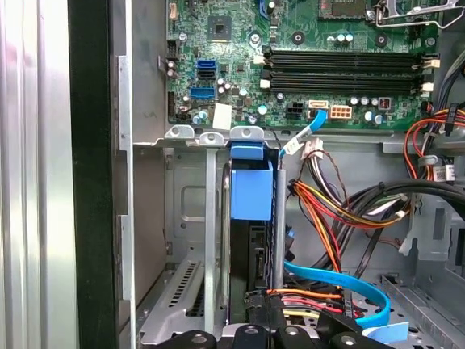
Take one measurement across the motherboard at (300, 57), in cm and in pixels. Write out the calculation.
True span ≈ 23.8 cm
Endpoints: (165, 57), (437, 59)
Apparent span = √((437 - 165)² + (59 - 57)²) = 272 px
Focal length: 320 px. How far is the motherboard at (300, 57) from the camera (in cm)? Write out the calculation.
Distance from the camera = focal length · true span / apparent span = 320 · 23.8 / 272 = 28.0 cm
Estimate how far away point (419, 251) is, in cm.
26.6
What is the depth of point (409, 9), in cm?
28.3
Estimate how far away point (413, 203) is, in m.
0.26
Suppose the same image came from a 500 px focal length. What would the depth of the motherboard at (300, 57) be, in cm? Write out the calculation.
Distance from the camera = focal length · true span / apparent span = 500 · 23.8 / 272 = 43.8 cm
